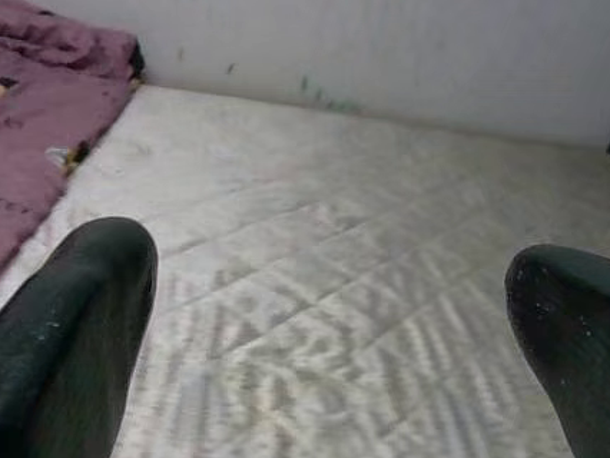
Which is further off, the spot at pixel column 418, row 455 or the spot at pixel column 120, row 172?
The spot at pixel column 120, row 172

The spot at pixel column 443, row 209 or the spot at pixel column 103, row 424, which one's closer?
The spot at pixel column 103, row 424

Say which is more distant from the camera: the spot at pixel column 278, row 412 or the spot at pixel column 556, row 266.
The spot at pixel column 278, row 412

